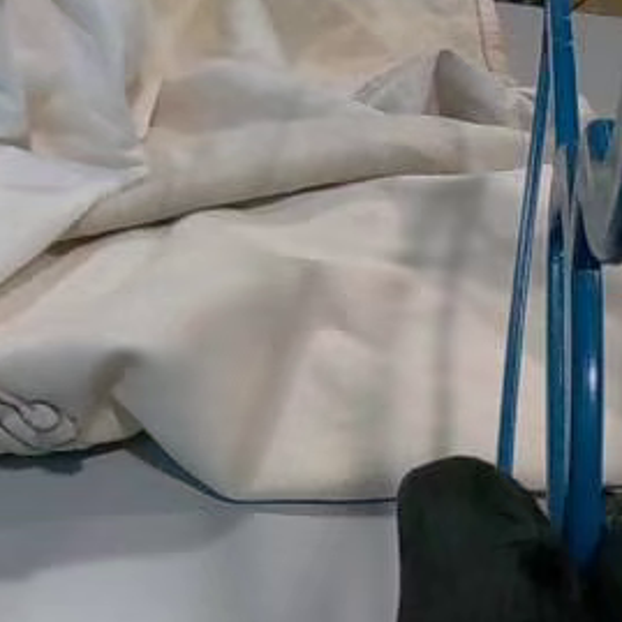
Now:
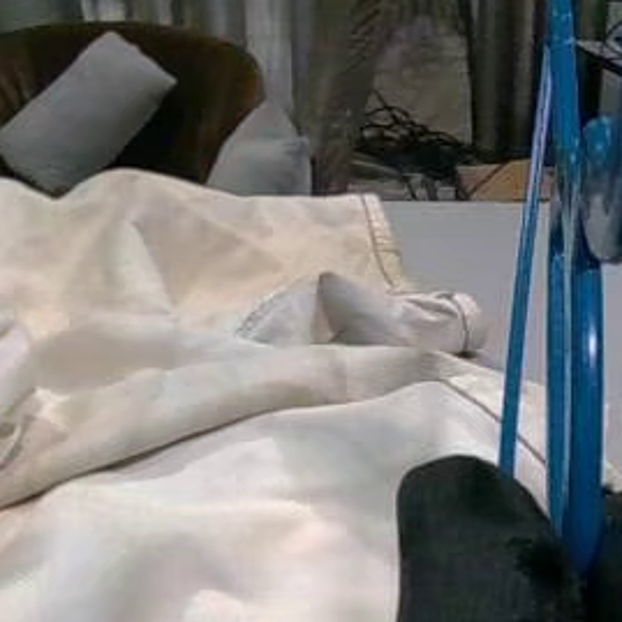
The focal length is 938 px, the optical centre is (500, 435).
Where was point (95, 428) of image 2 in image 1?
[225, 165]
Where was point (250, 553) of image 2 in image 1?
[370, 304]
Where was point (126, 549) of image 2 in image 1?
[257, 278]
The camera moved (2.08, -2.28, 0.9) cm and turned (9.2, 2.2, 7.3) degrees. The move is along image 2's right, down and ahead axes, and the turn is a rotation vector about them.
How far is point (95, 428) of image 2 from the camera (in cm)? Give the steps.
Match in image 1: (225, 165)
Lens distortion: small
With the camera's turn undone = (225, 165) rotated by (-9.2, -2.2, -7.3) degrees = (172, 358)
Shift in x = 172 - 95 = 77 px
Pixels from centre = 172 - 500 = -328 px
Depth = (focal length · move right - pixels from centre · move ahead) / shift = (938 · 2.08 - (-328) · 0.9) / 77 = (1951.04 - (-295.2)) / 77 = 2246.24 / 77 = 29.2 cm
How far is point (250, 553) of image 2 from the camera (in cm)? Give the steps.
Match in image 1: (370, 304)
Lens distortion: small
With the camera's turn undone = (370, 304) rotated by (-9.2, -2.2, -7.3) degrees = (328, 475)
Shift in x = 328 - 250 = 78 px
Pixels from centre = 328 - 500 = -172 px
Depth = (focal length · move right - pixels from centre · move ahead) / shift = (938 · 2.08 - (-172) · 0.9) / 78 = (1951.04 - (-154.8)) / 78 = 2105.84 / 78 = 27.0 cm
